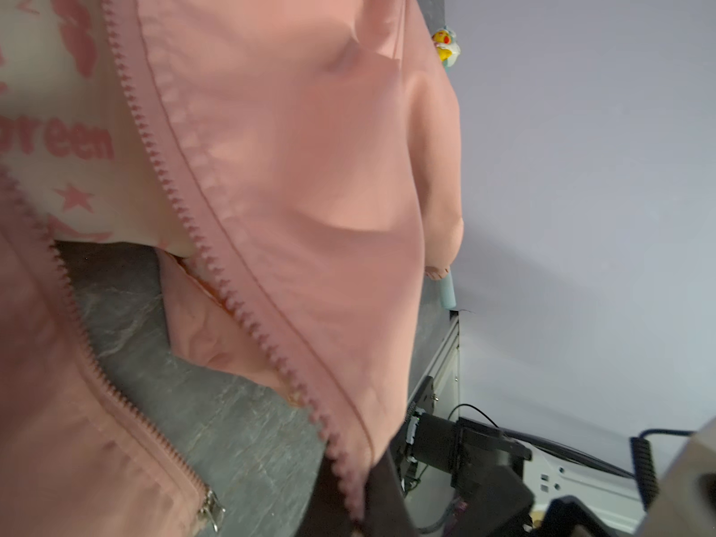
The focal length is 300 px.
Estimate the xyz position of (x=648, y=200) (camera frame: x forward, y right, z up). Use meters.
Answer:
(0.500, 0.468, 0.103)

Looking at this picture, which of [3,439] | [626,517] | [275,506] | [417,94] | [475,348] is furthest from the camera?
[475,348]

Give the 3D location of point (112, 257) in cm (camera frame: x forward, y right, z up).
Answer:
(13.1, -10.9, 0.5)

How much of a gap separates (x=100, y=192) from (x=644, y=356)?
79.1cm

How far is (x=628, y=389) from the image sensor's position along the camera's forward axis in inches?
23.61

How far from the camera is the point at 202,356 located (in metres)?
0.151

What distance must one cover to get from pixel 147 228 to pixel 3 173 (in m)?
0.039

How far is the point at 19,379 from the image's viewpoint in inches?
3.52

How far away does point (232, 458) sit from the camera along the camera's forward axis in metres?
0.193

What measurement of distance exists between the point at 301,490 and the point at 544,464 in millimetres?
299

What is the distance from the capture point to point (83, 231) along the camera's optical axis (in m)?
0.097

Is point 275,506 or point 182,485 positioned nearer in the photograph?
point 182,485

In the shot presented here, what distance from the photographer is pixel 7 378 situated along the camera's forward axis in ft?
0.283

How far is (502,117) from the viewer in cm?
55.1

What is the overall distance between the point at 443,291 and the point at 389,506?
0.484 metres

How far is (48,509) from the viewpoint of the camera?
3.65 inches

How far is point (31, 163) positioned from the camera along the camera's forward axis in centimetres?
8.9

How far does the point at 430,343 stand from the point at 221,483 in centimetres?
41.1

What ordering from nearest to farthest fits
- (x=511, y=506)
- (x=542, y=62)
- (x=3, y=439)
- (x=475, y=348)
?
(x=3, y=439) → (x=511, y=506) → (x=542, y=62) → (x=475, y=348)

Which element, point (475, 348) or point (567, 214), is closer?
point (567, 214)

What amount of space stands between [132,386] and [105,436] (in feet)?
0.093

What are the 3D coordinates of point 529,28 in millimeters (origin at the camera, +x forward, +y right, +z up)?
(506, 285, 375)

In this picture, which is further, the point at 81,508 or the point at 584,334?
the point at 584,334
